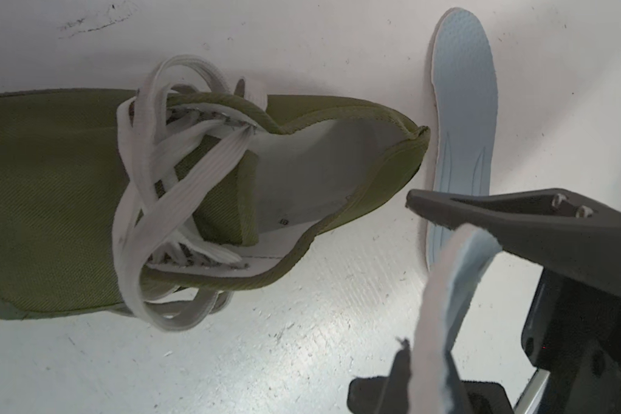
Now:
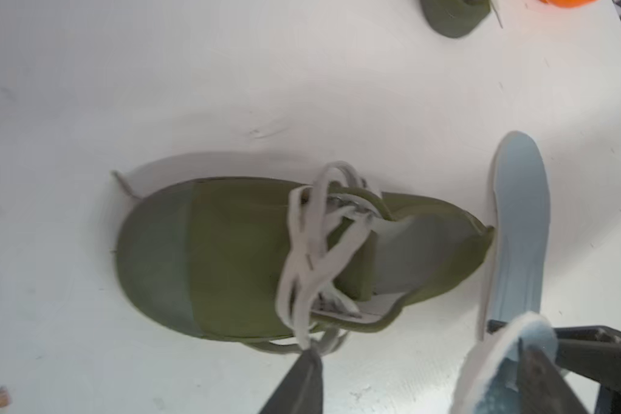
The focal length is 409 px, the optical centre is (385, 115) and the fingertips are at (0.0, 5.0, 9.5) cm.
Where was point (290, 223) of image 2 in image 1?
[122, 152]
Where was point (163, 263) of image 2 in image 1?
out of view
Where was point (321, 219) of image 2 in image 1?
[151, 143]
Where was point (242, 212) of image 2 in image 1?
[45, 142]
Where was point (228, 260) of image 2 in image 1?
[36, 213]
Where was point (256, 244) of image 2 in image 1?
[77, 186]
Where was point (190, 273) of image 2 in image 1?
out of view
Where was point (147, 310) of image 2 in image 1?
out of view
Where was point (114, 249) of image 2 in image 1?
out of view
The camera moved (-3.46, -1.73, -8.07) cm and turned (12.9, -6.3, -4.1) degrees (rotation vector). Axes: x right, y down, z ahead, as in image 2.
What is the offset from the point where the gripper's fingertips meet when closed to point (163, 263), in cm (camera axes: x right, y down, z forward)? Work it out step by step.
Same point in image 1: out of view, so can't triangulate
Depth ≈ 22.8 cm
Right of the camera ≈ -12.5 cm
Down from the camera ≈ 7.8 cm
Offset = (right, down, depth) − fingertips = (-12.5, 7.8, 22.8) − (0.0, 5.0, 9.5) = (-12.5, 2.8, 13.3) cm
Between the fingers? no
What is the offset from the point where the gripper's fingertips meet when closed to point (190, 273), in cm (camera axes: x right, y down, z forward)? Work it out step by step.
Same point in image 1: out of view, so can't triangulate
Depth ≈ 23.1 cm
Right of the camera ≈ -11.1 cm
Down from the camera ≈ 8.4 cm
Offset = (right, down, depth) − fingertips = (-11.1, 8.4, 23.1) − (0.0, 5.0, 9.5) = (-11.1, 3.4, 13.6) cm
Between the fingers? no
